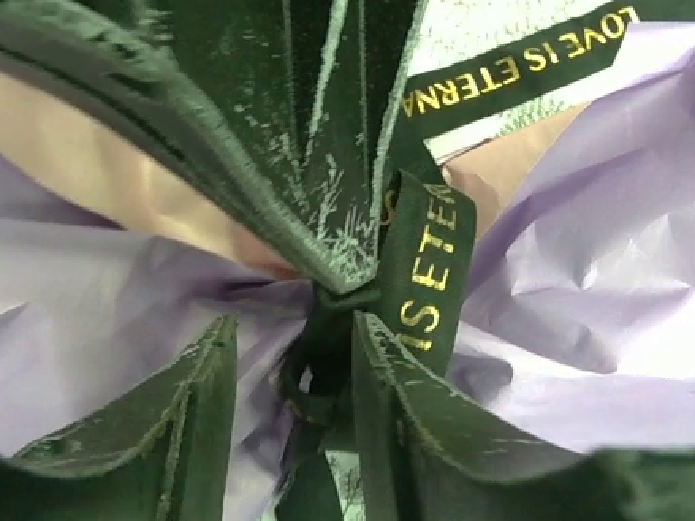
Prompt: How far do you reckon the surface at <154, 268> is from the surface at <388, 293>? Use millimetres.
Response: 58 mm.

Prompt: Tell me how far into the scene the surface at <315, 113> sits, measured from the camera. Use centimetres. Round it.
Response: 11 cm.

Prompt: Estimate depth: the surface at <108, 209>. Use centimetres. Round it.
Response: 16 cm.

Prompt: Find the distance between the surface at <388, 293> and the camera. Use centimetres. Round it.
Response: 15 cm.

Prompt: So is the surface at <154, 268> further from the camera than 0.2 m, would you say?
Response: No.

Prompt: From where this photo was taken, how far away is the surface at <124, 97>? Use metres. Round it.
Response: 0.09 m.

